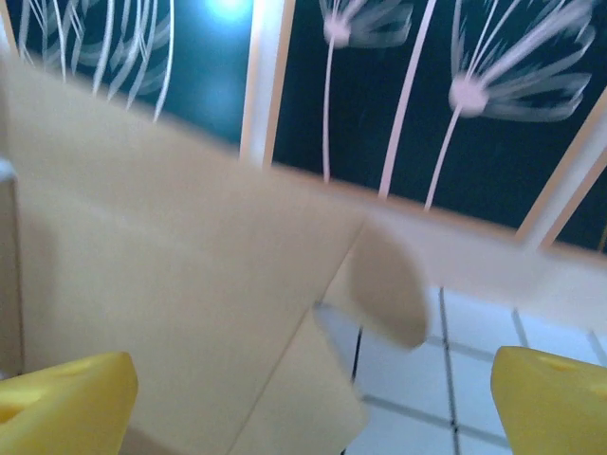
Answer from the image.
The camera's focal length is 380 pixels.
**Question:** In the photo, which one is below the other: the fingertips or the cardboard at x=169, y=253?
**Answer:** the fingertips

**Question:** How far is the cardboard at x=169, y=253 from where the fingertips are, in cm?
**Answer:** 9 centimeters

